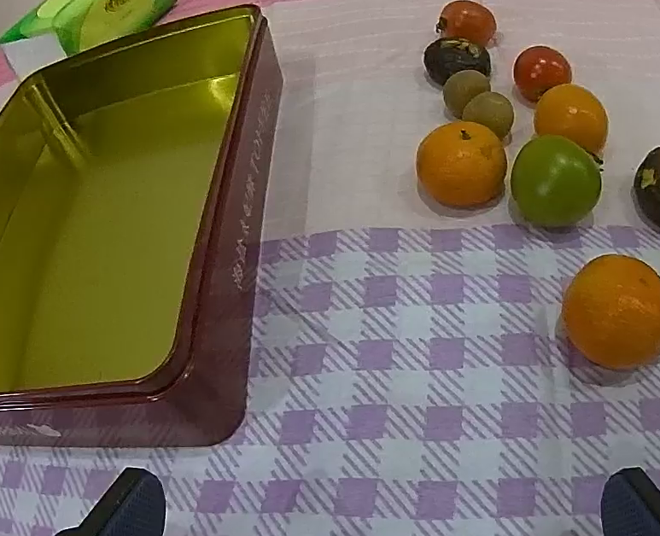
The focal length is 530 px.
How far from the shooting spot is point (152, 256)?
0.239 meters

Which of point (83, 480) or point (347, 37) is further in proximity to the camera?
point (347, 37)

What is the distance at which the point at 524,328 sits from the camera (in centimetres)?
18.1

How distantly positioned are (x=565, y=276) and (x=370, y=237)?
0.081 metres

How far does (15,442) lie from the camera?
190 mm

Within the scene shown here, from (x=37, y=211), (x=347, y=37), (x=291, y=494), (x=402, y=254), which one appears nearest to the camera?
(x=291, y=494)

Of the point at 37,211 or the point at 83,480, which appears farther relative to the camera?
the point at 37,211

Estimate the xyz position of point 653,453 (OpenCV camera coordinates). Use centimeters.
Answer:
(10.8, 6.1, 14.4)

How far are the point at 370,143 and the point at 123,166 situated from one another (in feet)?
0.468

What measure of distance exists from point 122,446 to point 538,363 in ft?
0.518

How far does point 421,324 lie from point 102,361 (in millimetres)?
135

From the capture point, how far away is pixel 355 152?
0.254 meters

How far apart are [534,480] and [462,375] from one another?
0.146 ft

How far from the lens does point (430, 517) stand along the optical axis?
0.488 feet

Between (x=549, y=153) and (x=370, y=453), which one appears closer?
(x=370, y=453)

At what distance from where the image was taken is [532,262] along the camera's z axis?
198 millimetres

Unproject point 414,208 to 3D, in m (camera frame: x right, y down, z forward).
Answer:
(0.036, -0.026, 0.225)

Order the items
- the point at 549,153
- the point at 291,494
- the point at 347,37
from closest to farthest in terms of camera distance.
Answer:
the point at 291,494, the point at 549,153, the point at 347,37

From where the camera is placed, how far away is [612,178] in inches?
8.52

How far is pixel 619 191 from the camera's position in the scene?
21.2 cm

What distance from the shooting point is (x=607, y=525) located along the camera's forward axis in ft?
0.311

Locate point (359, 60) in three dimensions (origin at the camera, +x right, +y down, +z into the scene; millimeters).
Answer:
(16, -128, 307)

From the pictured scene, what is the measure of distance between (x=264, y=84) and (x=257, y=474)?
180 mm
